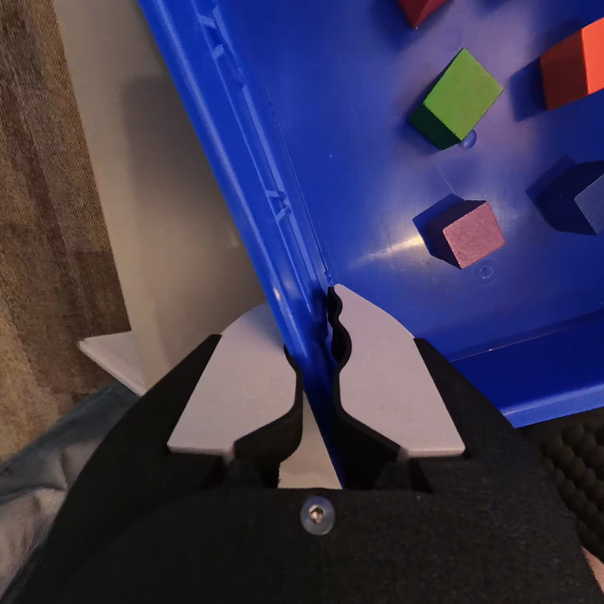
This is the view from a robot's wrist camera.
The spot at column 55, row 95 lies at roughly eighty-two centimetres from the camera.
From the look of it, the blue bin at column 235, row 137 is nine centimetres from the camera.
From the look of it, the purple cube at column 469, row 234 is fourteen centimetres from the camera.
Looking through the camera, the spot at column 545, row 151 is about fifteen centimetres away.
In terms of distance to the camera, between the spot at column 148, row 594 and the spot at column 5, row 153 the larger belongs to the spot at column 5, row 153.
Comparing the spot at column 362, row 342 with the spot at column 526, row 327, the nearer to the camera is the spot at column 362, row 342.
From the viewpoint of this photo, the spot at column 338, row 99 is fifteen centimetres away.
